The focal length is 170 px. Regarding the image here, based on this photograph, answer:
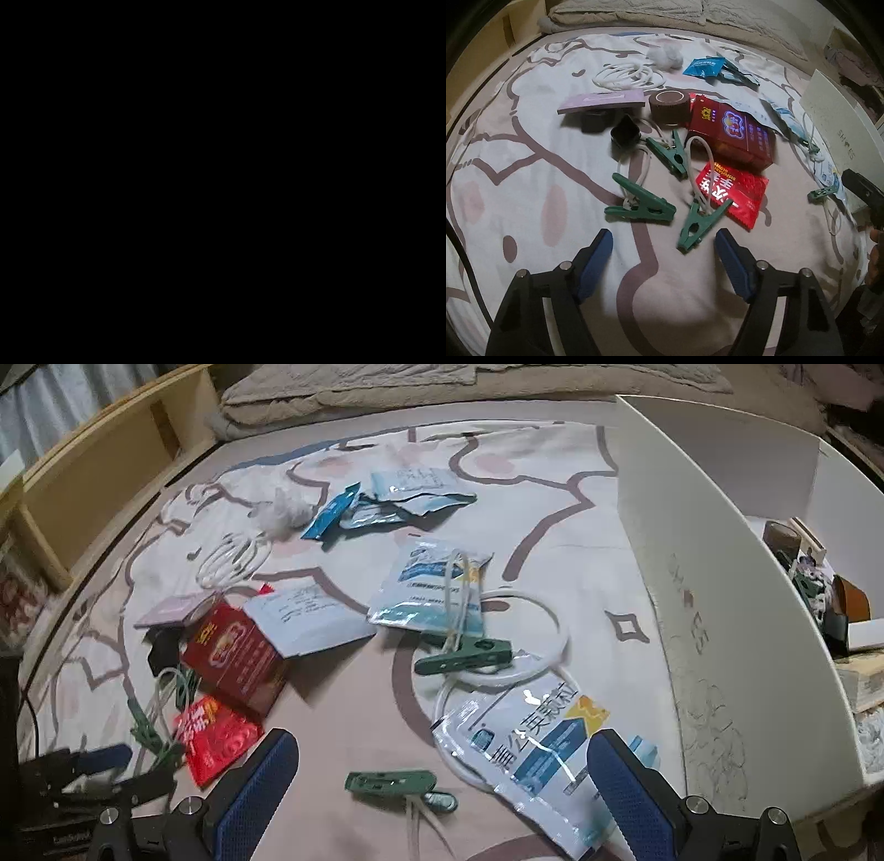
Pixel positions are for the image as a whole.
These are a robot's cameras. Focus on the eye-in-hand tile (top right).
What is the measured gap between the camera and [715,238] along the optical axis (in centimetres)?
12.0

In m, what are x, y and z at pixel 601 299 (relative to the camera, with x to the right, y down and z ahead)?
(-0.042, 0.075, 0.091)

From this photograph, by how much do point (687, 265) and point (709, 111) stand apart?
137 millimetres

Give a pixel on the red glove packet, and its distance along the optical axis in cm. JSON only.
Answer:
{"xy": [733, 195], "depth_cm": 13.3}

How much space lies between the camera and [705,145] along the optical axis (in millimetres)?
140

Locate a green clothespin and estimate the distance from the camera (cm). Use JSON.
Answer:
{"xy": [700, 222], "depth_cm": 12.0}

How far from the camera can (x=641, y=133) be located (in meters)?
0.162

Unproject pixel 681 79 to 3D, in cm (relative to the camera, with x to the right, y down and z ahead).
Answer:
(2.7, -17.3, 22.7)

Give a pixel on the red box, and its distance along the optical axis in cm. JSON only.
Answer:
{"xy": [733, 131], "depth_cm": 14.1}

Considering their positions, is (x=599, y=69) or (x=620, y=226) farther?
(x=599, y=69)

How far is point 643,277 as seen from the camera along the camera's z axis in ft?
0.339

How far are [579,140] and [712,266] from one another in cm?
16.5

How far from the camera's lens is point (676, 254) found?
0.114 meters

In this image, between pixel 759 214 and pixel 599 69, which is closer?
pixel 759 214

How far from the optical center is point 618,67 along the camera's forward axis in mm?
230

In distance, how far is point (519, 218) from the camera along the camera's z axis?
10.3cm

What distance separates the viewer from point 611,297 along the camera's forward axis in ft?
0.305

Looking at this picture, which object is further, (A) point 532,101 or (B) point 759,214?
(A) point 532,101

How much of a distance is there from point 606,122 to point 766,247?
194 mm

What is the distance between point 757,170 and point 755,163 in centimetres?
1.4

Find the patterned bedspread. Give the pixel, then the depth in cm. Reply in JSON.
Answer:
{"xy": [528, 164], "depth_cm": 12.9}
